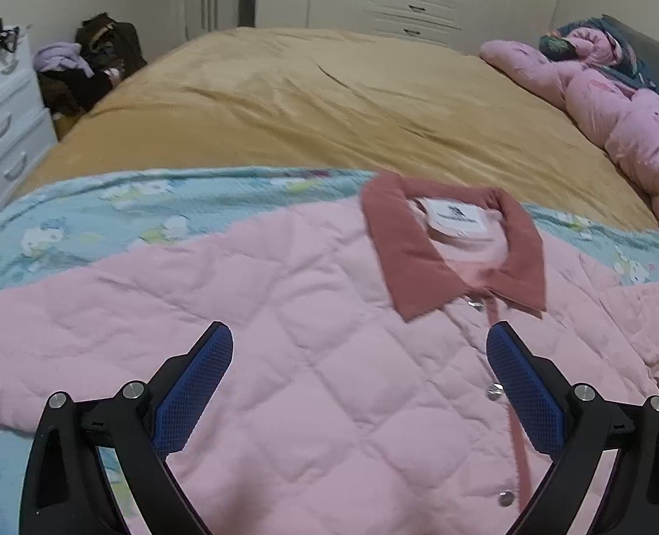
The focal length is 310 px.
<question>Please tell me the depth of the dusty-red collar at pixel <408, 247> as seen from the camera. (Unit: m) A rough figure will do.</question>
<answer>0.30 meters from the camera.</answer>
<question>closer one? the mustard-yellow bedspread at pixel <358, 95> / the light blue cartoon-print sheet at pixel <104, 212></question>
<answer>That's the light blue cartoon-print sheet.</answer>
<question>Let me know the depth of pixel <321, 325>. (Unit: m) A rough figure will do.</question>
<answer>It's 0.26 meters away.</answer>
<question>Say whether pixel <208, 375> is located less than 0.2 meters from the camera that shot this. (yes/no)</question>
<answer>yes</answer>
<question>Camera-to-pink quilted jacket at pixel <306, 323> range? (Unit: m) A rough figure will do.</question>
<answer>About 0.26 meters from the camera.</answer>
<question>distance from camera to pixel <342, 473>? (Unit: m) A rough figure will do.</question>
<answer>That's 0.19 meters.</answer>
